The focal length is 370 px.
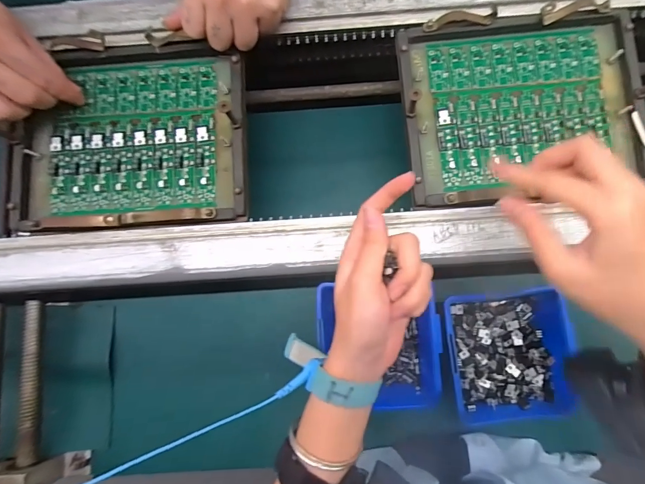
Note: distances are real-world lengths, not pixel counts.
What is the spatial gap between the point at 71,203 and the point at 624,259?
44.7 centimetres

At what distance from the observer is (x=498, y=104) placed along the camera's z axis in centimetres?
34.1

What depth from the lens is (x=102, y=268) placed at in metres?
0.354

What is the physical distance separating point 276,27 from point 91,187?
0.767 ft

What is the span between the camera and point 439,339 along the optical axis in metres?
0.360

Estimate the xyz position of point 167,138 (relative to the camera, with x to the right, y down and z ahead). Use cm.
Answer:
(-14.9, -10.0, 37.0)

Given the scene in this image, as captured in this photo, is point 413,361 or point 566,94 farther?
point 413,361

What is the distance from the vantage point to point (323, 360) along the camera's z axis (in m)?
0.264

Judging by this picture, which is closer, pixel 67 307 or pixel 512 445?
pixel 512 445

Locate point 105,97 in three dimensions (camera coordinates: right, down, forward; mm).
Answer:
(-214, -144, 384)

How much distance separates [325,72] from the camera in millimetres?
450

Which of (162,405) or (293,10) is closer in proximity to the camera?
(293,10)

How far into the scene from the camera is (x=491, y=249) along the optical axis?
1.027 ft

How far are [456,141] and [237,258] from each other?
0.231m

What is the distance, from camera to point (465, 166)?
0.338 metres

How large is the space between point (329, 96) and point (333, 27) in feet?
0.283

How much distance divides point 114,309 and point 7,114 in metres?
0.232

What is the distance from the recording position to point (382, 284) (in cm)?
24.3

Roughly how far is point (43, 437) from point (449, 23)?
2.008 feet

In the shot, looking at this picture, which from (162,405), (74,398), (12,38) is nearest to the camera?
(12,38)

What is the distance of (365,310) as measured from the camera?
23.3cm

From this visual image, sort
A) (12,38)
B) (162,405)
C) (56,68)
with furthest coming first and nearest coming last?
(162,405) > (56,68) > (12,38)

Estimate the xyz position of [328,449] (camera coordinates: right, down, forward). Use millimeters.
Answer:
(5, 143, 253)
